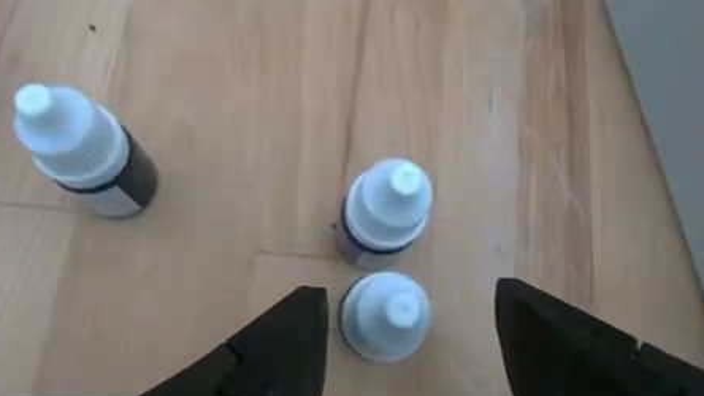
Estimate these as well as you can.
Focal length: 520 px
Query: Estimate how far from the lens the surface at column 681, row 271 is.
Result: 0.14 meters
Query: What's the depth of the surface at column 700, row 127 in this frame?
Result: 0.13 meters
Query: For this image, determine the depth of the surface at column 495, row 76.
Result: 0.16 meters
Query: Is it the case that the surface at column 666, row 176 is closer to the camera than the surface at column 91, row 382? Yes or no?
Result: No
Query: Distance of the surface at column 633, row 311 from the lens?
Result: 0.14 meters
